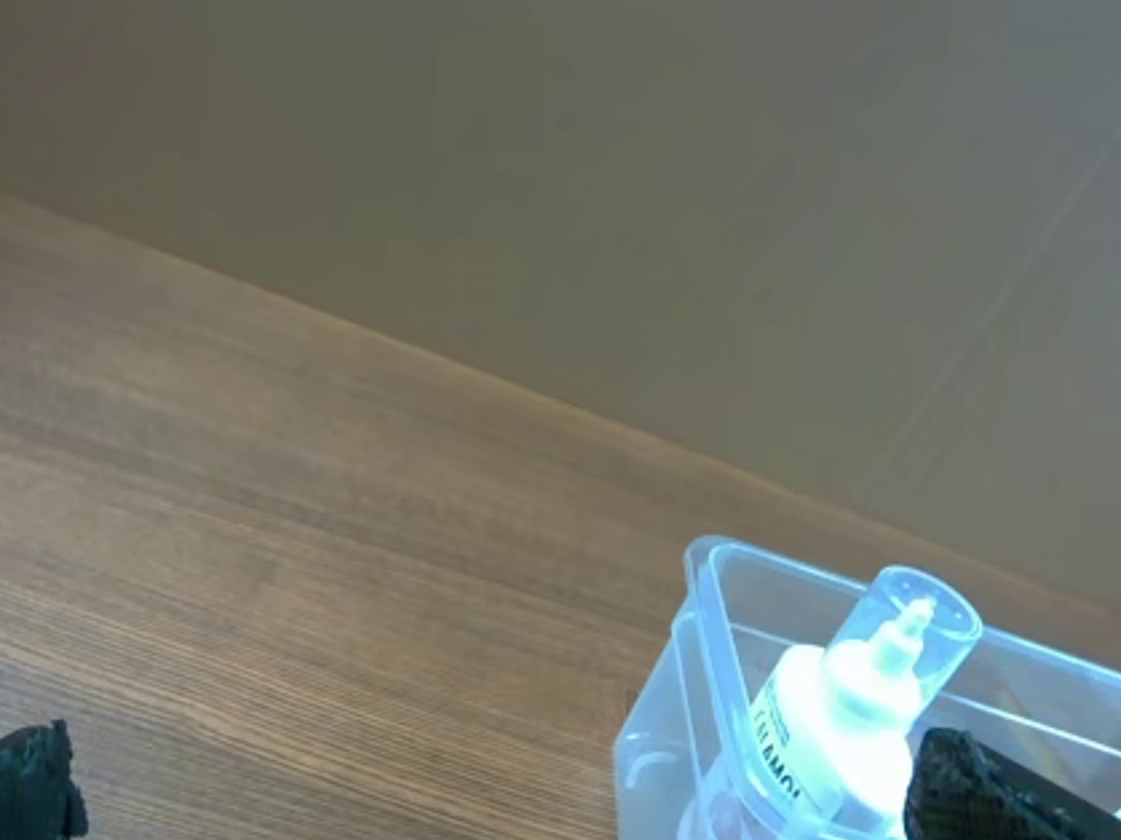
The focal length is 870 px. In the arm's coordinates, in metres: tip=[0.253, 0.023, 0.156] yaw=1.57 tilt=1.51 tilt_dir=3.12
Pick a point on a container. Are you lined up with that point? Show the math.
Container: pixel (1079, 720)
Spot straight below the gripper: below the picture
Gap right in the picture ≈ 0.271 m
Gap up in the picture ≈ 0.176 m
Picture right, in the arm's axes = (cos(yaw), sin(yaw)) = (cos(1.57), sin(1.57)) = (0.001, 1.000)
Picture up, in the arm's axes = (-sin(yaw), cos(yaw)) = (-1.000, 0.001)
Move = gap right * picture right + gap up * picture up = 0.271 * (0.001, 1.000) + 0.176 * (-1.000, 0.001) = (-0.176, 0.271) m
New position = tip + move = (0.253, 0.023) + (-0.176, 0.271) = (0.077, 0.294) m
Distance to move = sqrt((-0.176)^2 + 0.271^2) = 0.323 m
Lined up (within 0.02 m)? 0.323 >= 0.02, so no
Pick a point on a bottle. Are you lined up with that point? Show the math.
Bottle: pixel (844, 699)
Spot straight below the gripper: below the picture
Gap right in the picture ≈ 0.126 m
Gap up in the picture ≈ 0.113 m
Picture right, in the arm's axes = (cos(yaw), sin(yaw)) = (cos(1.57), sin(1.57)) = (0.001, 1.000)
Picture up, in the arm's axes = (-sin(yaw), cos(yaw)) = (-1.000, 0.001)
Move = gap right * picture right + gap up * picture up = 0.126 * (0.001, 1.000) + 0.113 * (-1.000, 0.001) = (-0.113, 0.126) m
New position = tip + move = (0.253, 0.023) + (-0.113, 0.126) = (0.140, 0.149) m
Distance to move = sqrt((-0.113)^2 + 0.126^2) = 0.169 m
Lined up (within 0.02 m)? 0.169 >= 0.02, so no
